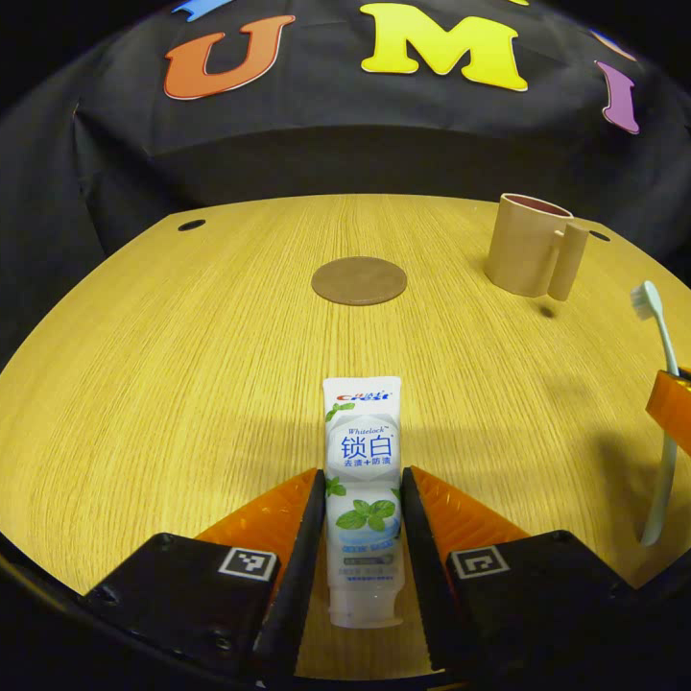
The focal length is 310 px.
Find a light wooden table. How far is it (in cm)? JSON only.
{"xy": [157, 366], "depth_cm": 19.2}
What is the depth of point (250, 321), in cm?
23.2
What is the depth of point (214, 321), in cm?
23.2
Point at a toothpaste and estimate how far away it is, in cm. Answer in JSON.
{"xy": [364, 475], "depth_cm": 12.8}
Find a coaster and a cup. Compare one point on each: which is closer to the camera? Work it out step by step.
Coaster: pixel (359, 280), depth ≈ 27.8 cm
Cup: pixel (528, 256), depth ≈ 23.2 cm
Compare the depths: 23.2 < 27.8
Answer: cup
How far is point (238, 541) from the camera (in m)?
0.08
